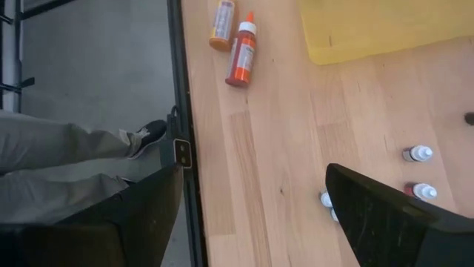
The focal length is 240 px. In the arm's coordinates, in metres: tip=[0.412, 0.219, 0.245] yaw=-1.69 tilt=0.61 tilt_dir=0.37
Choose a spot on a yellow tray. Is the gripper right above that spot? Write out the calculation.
Yellow tray: at (356, 29)
Going straight down, the gripper lands at: (298, 174)
Offset right in the image ≈ 0.091 m
Offset up in the image ≈ 0.206 m
Image right, in the arm's axes = (cos(yaw), sin(yaw)) = (cos(-1.69), sin(-1.69)) = (-0.119, -0.993)
Image up, in the arm's axes = (-sin(yaw), cos(yaw)) = (0.993, -0.119)
Move = offset right · image right + offset up · image up = 0.091 · (-0.119, -0.993) + 0.206 · (0.993, -0.119) = (0.194, -0.115) m
Target = tip + move = (0.412, 0.219) + (0.194, -0.115) = (0.606, 0.104) m
Length of the move = √(0.194² + (-0.115)²) = 0.226 m
Lined up (within 0.02 m)? 0.226 ≥ 0.02, so no
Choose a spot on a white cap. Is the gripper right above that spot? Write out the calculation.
White cap: at (247, 26)
Going straight down, the gripper lands at: (298, 174)
Offset right in the image ≈ -0.062 m
Offset up in the image ≈ 0.218 m
Image right, in the arm's axes = (cos(yaw), sin(yaw)) = (cos(-1.69), sin(-1.69)) = (-0.119, -0.993)
Image up, in the arm's axes = (-sin(yaw), cos(yaw)) = (0.993, -0.119)
Move = offset right · image right + offset up · image up = -0.062 · (-0.119, -0.993) + 0.218 · (0.993, -0.119) = (0.224, 0.036) m
Target = tip + move = (0.412, 0.219) + (0.224, 0.036) = (0.636, 0.255) m
Length of the move = √(0.224² + 0.036²) = 0.227 m
Lined up (within 0.02 m)? 0.227 ≥ 0.02, so no
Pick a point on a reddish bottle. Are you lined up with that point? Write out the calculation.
Reddish bottle: at (238, 78)
Going straight down, the gripper lands at: (298, 174)
Offset right in the image ≈ -0.078 m
Offset up in the image ≈ 0.137 m
Image right, in the arm's axes = (cos(yaw), sin(yaw)) = (cos(-1.69), sin(-1.69)) = (-0.119, -0.993)
Image up, in the arm's axes = (-sin(yaw), cos(yaw)) = (0.993, -0.119)
Move = offset right · image right + offset up · image up = -0.078 · (-0.119, -0.993) + 0.137 · (0.993, -0.119) = (0.145, 0.061) m
Target = tip + move = (0.412, 0.219) + (0.145, 0.061) = (0.557, 0.280) m
Length of the move = √(0.145² + 0.061²) = 0.157 m
Lined up (within 0.02 m)? 0.157 ≥ 0.02, so no
